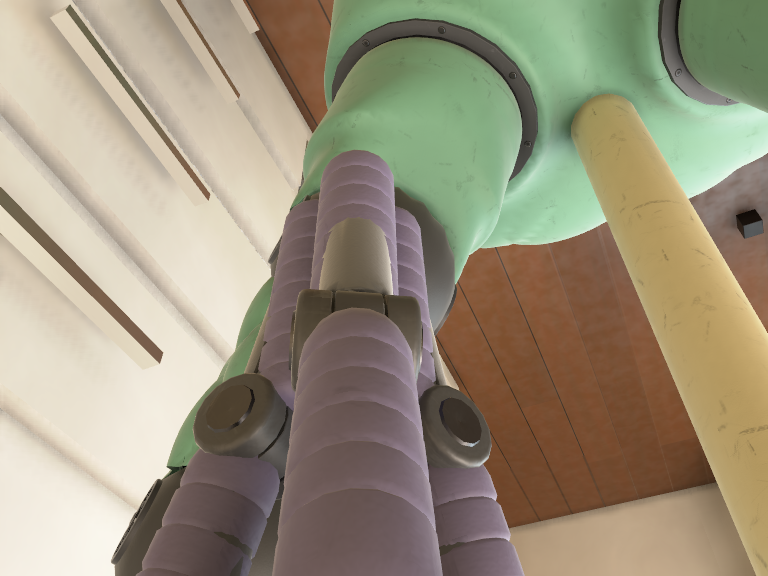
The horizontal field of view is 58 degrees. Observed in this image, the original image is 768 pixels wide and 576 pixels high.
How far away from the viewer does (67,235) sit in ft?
2.281

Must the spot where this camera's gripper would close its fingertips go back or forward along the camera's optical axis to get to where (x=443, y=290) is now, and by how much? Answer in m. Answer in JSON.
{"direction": "forward", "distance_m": 0.280}

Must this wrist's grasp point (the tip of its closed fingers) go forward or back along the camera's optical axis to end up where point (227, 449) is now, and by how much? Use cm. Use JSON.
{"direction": "back", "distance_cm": 3.4}

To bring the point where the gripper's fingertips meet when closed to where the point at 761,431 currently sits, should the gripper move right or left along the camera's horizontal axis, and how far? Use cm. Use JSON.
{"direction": "right", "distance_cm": 17.2}

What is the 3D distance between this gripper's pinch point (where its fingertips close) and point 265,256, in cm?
106.6

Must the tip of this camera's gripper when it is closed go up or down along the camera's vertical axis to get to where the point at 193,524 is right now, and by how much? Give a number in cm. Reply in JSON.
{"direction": "down", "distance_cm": 4.0}

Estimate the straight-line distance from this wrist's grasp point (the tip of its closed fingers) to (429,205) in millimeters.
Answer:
326

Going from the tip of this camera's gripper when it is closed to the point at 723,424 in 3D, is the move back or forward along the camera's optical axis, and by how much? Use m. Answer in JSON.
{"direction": "forward", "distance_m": 0.186}

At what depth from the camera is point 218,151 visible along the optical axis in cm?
108.9

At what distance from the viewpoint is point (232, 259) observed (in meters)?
1.018

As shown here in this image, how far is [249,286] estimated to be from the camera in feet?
3.421

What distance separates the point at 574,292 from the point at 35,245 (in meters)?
1.720

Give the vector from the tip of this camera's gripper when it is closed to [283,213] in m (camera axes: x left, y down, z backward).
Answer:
(0.179, -0.129, -1.136)

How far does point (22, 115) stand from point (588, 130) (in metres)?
0.554

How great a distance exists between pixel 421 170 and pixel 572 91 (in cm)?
15.9

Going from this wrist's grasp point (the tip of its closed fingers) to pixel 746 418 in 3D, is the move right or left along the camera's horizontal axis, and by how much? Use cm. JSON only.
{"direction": "right", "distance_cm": 16.9}

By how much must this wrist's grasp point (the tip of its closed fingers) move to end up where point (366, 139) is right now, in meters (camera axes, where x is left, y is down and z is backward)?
(0.005, -0.087, -0.313)

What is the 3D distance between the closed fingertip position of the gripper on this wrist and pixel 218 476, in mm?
53

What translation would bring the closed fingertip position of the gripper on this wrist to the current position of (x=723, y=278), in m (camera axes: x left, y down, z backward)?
(-0.190, 0.003, -0.243)

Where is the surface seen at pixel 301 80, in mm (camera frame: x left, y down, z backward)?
(191, -479, -1588)
